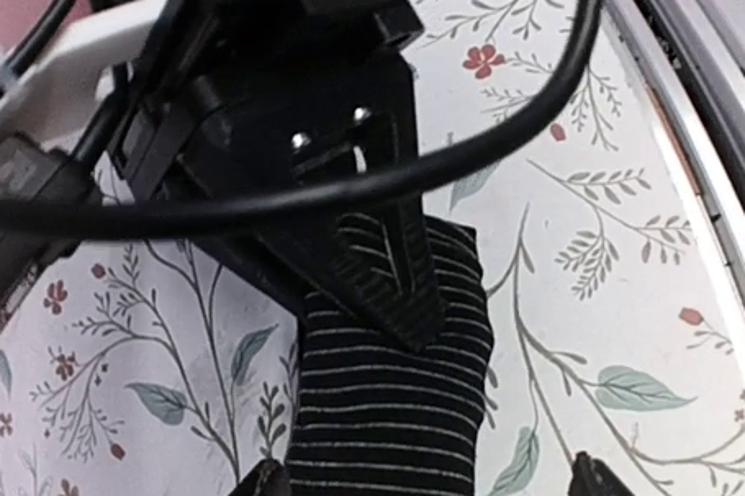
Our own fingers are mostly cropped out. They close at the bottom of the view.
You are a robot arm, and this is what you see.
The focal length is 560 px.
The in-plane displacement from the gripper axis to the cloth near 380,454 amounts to 13 mm left and 29 mm down.
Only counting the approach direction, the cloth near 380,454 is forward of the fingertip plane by 32 mm.
